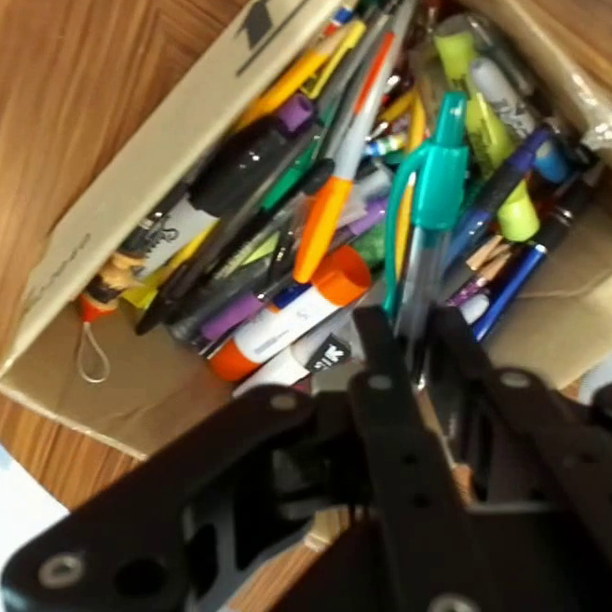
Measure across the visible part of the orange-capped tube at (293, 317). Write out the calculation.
Real span: about 10.7 cm
Edge pixels: (221, 378), (364, 260)
Span in pixels = sqrt((364 - 221)^2 + (378 - 260)^2) = 185 px
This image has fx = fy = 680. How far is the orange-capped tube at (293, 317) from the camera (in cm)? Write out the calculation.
Depth = focal length * real span / span in pixels = 680 * 10.7 / 185 = 39.3 cm
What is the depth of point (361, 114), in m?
0.289
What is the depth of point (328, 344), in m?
0.376
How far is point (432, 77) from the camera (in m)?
0.282
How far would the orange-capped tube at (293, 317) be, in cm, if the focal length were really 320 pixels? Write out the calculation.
Depth = focal length * real span / span in pixels = 320 * 10.7 / 185 = 18.5 cm
